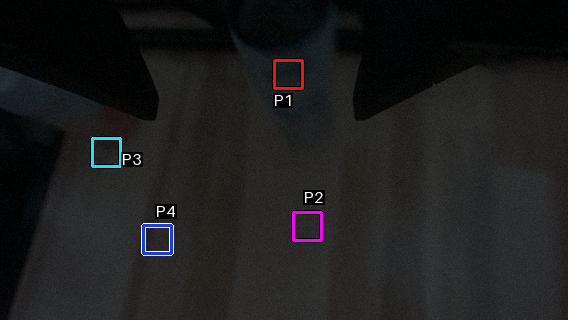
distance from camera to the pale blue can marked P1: 17.0 centimeters.
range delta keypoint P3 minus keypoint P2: 7.6 centimeters.
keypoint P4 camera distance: 29.5 centimeters.
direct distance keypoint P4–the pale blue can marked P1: 22.5 centimeters.
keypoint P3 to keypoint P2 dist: 25.4 centimeters.
